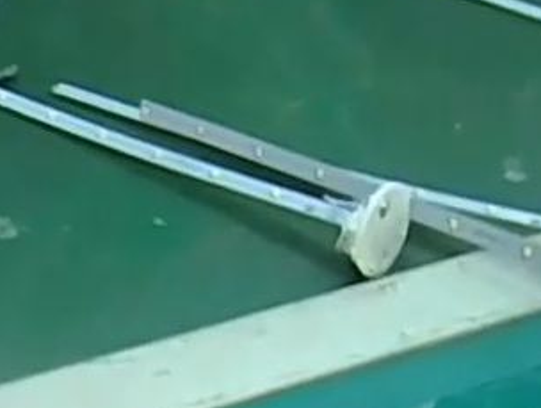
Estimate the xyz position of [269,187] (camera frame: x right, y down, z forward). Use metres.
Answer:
(0.000, -0.007, 0.472)

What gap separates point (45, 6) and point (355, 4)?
7.10 inches

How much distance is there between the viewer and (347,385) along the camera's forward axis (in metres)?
0.389

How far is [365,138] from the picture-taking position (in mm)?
518

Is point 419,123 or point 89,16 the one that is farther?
point 89,16

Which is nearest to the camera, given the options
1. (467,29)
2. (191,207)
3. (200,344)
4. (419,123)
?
(200,344)

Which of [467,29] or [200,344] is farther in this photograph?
[467,29]

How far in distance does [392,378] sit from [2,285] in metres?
0.169

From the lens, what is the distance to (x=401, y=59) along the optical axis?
0.566m

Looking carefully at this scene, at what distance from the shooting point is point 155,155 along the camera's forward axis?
1.627 feet

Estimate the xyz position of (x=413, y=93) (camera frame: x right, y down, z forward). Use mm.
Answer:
(73, -56, 545)

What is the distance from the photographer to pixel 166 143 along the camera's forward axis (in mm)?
503

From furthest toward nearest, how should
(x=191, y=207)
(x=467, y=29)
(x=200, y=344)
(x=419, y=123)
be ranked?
(x=467, y=29), (x=419, y=123), (x=191, y=207), (x=200, y=344)

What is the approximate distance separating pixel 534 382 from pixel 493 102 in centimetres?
19.0

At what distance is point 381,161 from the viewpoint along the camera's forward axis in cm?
50.7

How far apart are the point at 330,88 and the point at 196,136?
0.085m

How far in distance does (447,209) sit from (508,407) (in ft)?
0.320

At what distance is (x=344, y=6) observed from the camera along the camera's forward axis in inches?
23.82

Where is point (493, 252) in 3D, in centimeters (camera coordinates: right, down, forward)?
(9.1, 2.0, 43.1)

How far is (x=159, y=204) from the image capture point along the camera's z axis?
47.7 cm

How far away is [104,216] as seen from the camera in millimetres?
472

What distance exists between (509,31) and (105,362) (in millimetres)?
308

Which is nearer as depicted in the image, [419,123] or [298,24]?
[419,123]
